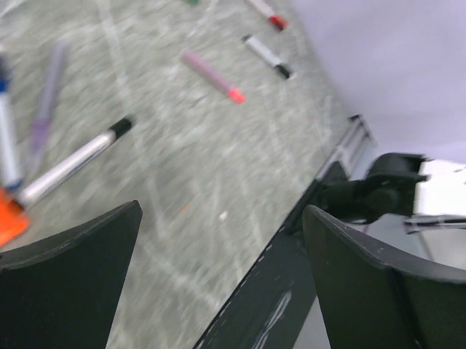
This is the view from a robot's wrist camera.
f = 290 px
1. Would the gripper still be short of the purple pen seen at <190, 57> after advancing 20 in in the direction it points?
nope
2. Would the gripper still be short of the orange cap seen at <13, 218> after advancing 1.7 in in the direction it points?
nope
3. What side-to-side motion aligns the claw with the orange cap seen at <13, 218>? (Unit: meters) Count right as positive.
-0.148
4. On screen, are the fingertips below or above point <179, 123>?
below
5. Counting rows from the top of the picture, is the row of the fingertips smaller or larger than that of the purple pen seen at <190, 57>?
larger
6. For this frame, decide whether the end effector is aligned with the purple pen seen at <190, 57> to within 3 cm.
nope
